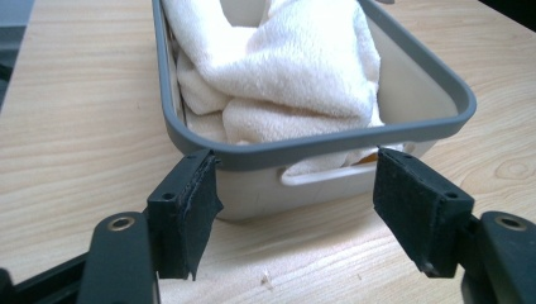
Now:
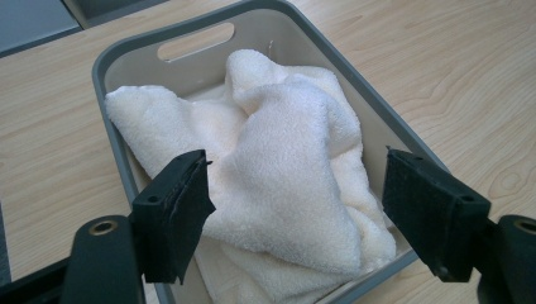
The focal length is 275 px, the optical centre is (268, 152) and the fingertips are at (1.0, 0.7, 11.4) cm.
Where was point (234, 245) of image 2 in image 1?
[244, 91]
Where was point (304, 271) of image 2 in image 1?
[309, 120]
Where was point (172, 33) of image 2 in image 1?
out of view
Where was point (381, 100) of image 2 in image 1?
[412, 38]
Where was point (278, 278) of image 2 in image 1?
[282, 123]
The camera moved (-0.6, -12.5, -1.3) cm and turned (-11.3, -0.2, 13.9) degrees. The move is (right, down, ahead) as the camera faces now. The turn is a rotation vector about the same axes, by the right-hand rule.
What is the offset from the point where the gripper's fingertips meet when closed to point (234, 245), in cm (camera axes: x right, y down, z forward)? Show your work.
Match in image 1: (244, 91)
Lens distortion: small
Without the rotation = (244, 91) rotated by (11.3, 0.2, -13.9) degrees = (222, 39)
Shift in y = 39 − 245 = -206 px
Pixels from centre = 39 − 152 = -113 px
Depth = (focal length × move down − pixels from centre × move ahead) ÷ shift = (275 × (-12.5) − (-113) × (-1.3)) ÷ (-206) = (-3437.5 − 146.9) ÷ (-206) = -3584.4 ÷ (-206) = 17.4 cm
Right of the camera = (x − centre x) × depth ÷ focal length = (234 − 268) × 17.4 ÷ 275 = -2.2 cm
Down from the camera = (y − centre y) × depth ÷ focal length = (245 − 152) × 17.4 ÷ 275 = 5.9 cm
From the fingertips = (right, down, depth) − fingertips = (-2.2, 5.9, 17.4) − (1.0, 0.7, 11.4) = (-3.2, 5.2, 6.0) cm
If I closed now, would that point be between the fingertips? no
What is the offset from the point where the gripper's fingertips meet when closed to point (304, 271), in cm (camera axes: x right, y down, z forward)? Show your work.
Match in image 1: (309, 120)
Lens distortion: small
Without the rotation = (309, 120) rotated by (11.3, 0.2, -13.9) degrees = (296, 54)
Shift in y = 54 − 271 = -217 px
Pixels from centre = 54 − 152 = -98 px
Depth = (focal length × move down − pixels from centre × move ahead) ÷ shift = (275 × (-12.5) − (-98) × (-1.3)) ÷ (-217) = (-3437.5 − 127.4) ÷ (-217) = -3564.9 ÷ (-217) = 16.4 cm
Right of the camera = (x − centre x) × depth ÷ focal length = (304 − 268) × 16.4 ÷ 275 = 2.1 cm
Down from the camera = (y − centre y) × depth ÷ focal length = (271 − 152) × 16.4 ÷ 275 = 7.1 cm
From the fingertips = (right, down, depth) − fingertips = (2.1, 7.1, 16.4) − (1.0, 0.7, 11.4) = (1.1, 6.4, 5.0) cm
If I closed now, would that point be between the fingertips? no
